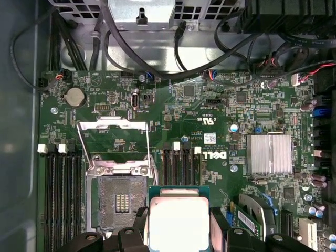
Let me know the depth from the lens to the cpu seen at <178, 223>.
approximately 14.7 cm
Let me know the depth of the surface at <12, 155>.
approximately 18.7 cm
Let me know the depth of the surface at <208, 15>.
approximately 23.1 cm
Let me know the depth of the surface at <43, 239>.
approximately 21.7 cm
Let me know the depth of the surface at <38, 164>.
approximately 22.1 cm
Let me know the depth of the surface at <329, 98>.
approximately 21.9 cm
